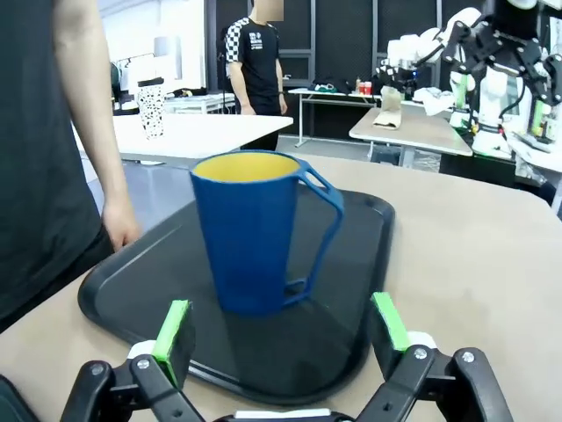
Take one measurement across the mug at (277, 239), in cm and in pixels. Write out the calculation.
True size ~ 12.8 cm
Edge pixels: (259, 150), (291, 304)
Size in pixels = sqrt((291 - 259)**2 + (304 - 150)**2) = 157 px
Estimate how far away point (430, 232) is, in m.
0.38
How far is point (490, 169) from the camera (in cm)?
132.4
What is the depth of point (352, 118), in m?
4.15
